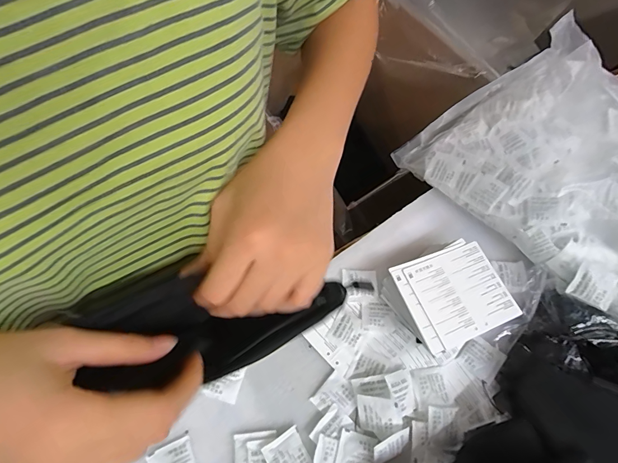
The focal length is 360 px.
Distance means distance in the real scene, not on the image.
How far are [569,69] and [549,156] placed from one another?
0.495 feet

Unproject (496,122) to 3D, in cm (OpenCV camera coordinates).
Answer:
(24.9, -14.6, 47.5)

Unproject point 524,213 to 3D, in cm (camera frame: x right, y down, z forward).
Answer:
(25.2, -2.1, 41.6)

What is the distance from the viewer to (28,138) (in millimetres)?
157

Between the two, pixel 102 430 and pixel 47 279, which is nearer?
pixel 102 430

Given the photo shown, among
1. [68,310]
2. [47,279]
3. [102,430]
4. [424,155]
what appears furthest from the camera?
[424,155]

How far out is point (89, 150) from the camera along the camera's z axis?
171mm

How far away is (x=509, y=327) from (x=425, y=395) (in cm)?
13.1

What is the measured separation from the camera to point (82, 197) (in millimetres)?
179

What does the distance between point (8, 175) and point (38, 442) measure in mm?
116

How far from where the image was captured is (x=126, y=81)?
0.550 feet

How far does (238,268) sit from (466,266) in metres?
0.293

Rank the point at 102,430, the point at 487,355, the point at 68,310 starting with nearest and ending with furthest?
the point at 102,430 → the point at 68,310 → the point at 487,355

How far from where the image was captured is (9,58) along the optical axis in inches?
5.73

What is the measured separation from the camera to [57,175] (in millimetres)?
167

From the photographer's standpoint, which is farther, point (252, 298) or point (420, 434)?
point (420, 434)

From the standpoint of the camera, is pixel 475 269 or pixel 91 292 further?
pixel 475 269

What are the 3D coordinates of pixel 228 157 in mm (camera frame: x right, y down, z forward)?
(-49, -45, 217)

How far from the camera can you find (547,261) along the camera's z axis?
0.417 m

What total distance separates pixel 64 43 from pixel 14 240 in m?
0.092

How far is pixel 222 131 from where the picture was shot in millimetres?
201

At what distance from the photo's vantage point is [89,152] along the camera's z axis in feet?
0.560

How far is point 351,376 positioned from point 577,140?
1.307 feet
